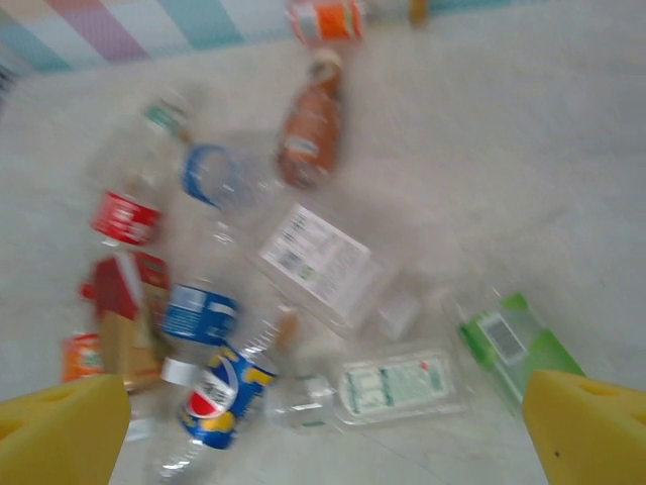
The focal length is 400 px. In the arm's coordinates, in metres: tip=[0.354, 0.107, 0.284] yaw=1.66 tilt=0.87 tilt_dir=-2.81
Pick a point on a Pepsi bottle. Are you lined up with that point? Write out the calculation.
Pepsi bottle: pixel (223, 395)
Spot straight below the gripper: (407, 396)
Gap right in the image ~ -0.150 m
Gap up in the image ~ 0.002 m
Image right, in the arm's axes = (cos(yaw), sin(yaw)) = (cos(1.66), sin(1.66)) = (-0.089, 0.996)
Image up, in the arm's axes = (-sin(yaw), cos(yaw)) = (-0.996, -0.089)
Move = gap right * image right + gap up * image up = -0.150 * (-0.089, 0.996) + 0.002 * (-0.996, -0.089) = (0.011, -0.150) m
New position = tip + move = (0.354, 0.107) + (0.011, -0.150) = (0.365, -0.043) m
Distance to move = sqrt(0.011**2 + (-0.150)**2) = 0.150 m
Lined up (within 0.02 m)? 0.150 >= 0.02, so no
